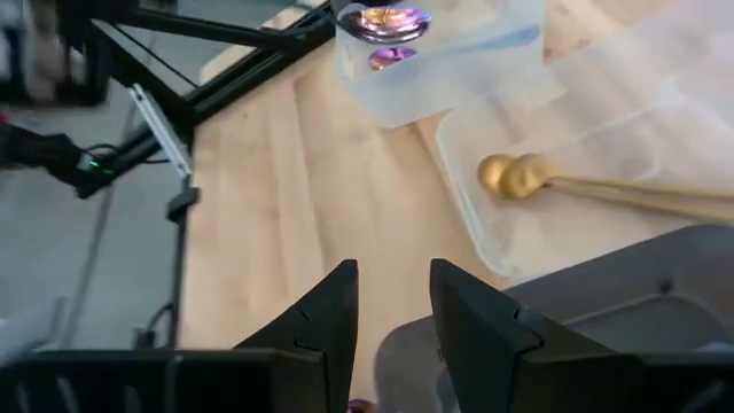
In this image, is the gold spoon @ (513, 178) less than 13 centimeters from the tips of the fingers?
No
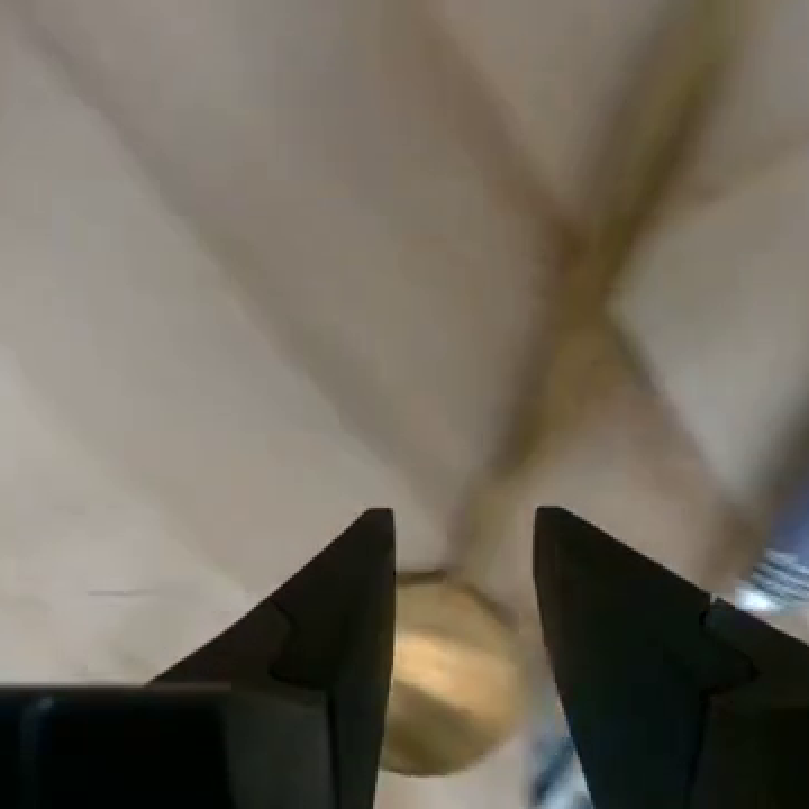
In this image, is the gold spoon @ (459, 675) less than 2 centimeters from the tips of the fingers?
No
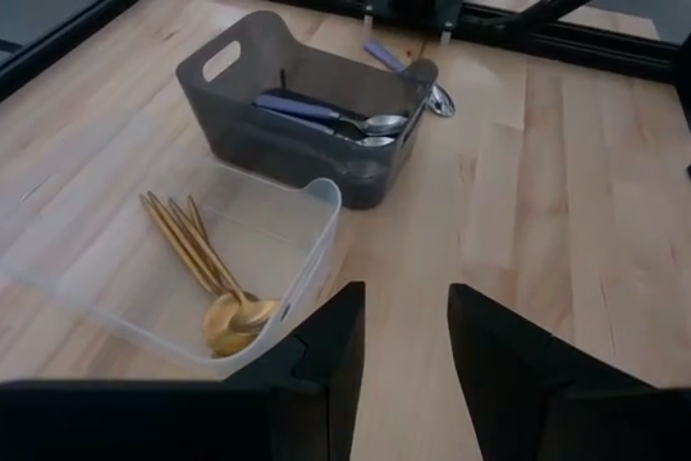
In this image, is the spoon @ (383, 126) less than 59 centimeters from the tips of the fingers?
Yes
